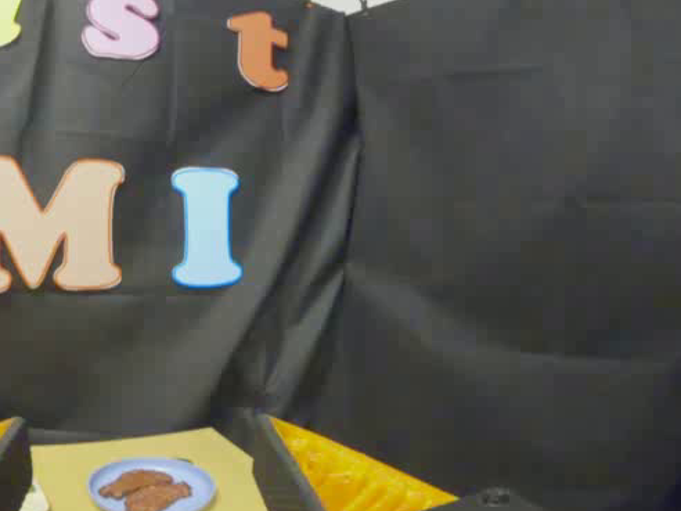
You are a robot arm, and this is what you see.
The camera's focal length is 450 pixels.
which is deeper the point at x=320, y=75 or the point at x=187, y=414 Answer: The point at x=320, y=75.
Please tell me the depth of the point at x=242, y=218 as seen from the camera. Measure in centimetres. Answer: 102.7 centimetres.
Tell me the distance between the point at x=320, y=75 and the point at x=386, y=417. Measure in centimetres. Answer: 102.2 centimetres.
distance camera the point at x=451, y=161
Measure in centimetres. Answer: 102.8 centimetres.
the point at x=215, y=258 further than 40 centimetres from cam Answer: Yes.
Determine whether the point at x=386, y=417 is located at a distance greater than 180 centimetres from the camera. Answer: No.
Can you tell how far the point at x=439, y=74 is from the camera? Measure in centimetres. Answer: 104.1 centimetres.
